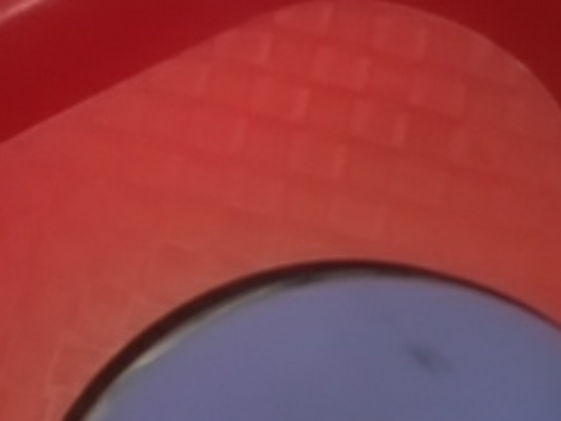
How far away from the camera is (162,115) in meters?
0.116

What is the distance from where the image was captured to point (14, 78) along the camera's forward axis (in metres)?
0.110

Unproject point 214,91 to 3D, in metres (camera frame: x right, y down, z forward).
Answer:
(-0.010, -0.019, 0.118)

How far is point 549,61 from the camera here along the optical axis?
0.117m

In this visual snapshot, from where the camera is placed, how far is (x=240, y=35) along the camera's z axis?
0.397 ft

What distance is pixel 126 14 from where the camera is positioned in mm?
112

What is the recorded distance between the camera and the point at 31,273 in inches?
4.26

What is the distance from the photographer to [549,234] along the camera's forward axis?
112mm

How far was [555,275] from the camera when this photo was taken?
110 mm

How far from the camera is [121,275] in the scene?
10.8 centimetres

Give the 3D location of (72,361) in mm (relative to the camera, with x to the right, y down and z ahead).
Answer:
(-31, 22, 104)

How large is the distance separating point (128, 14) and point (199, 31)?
0.012m

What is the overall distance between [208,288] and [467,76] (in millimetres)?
55

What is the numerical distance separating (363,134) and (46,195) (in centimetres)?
5.0

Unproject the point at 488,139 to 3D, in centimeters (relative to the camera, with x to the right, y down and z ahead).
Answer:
(3.4, -1.2, 11.6)
